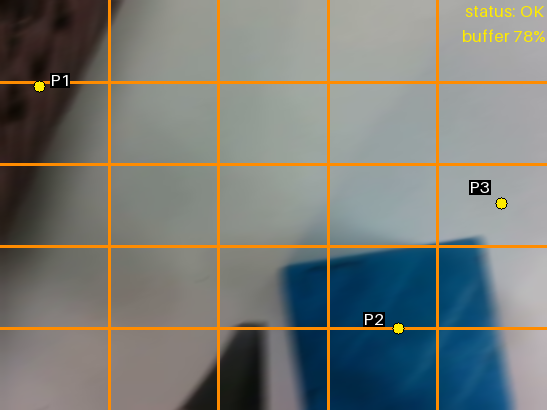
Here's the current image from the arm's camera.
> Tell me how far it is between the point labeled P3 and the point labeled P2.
74 mm.
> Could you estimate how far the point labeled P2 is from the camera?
123 mm.
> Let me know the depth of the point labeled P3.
173 mm.
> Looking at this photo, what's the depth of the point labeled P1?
120 mm.
